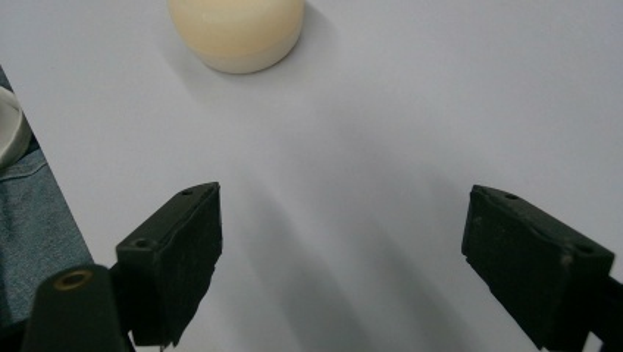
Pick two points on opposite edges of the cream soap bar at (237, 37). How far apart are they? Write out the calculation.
Physical size ≈ 5.6 cm
Endpoints: (181, 37), (299, 37)
Apparent size = 299 - 181 = 118 px
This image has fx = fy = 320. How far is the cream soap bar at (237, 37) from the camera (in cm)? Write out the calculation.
Distance = focal length * physical size / apparent size = 320 * 5.6 / 118 = 15.2 cm
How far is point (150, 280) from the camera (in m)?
0.06
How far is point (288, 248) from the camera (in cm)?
13.0
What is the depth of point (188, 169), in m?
0.15
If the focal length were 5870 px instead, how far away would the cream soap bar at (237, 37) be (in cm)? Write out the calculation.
Distance = focal length * physical size / apparent size = 5870 * 5.6 / 118 = 278.6 cm
